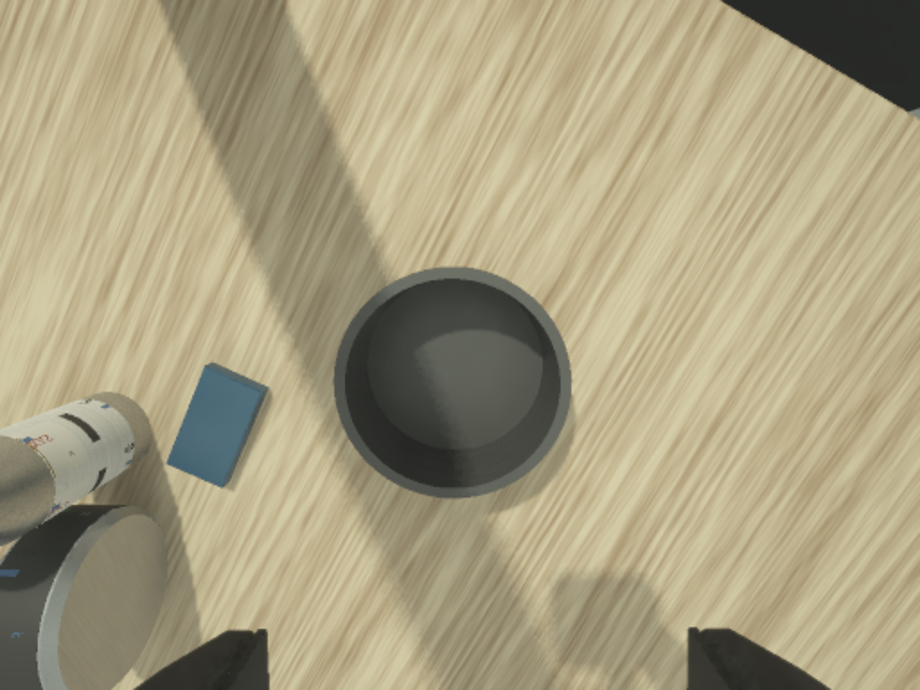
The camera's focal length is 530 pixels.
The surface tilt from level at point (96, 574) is 90 deg.
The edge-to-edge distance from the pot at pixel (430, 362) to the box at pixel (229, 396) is 0.047 m.
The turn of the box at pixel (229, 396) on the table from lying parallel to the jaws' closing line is 64 deg.
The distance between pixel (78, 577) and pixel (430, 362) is 0.175 m.
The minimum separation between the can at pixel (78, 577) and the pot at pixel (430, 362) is 0.118 m.
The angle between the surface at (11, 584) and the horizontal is 42 deg.
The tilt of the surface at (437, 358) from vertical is 90 deg.
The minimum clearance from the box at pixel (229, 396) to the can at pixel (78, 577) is 0.024 m.
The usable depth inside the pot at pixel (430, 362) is 0.042 m.
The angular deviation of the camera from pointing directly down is 10 deg.
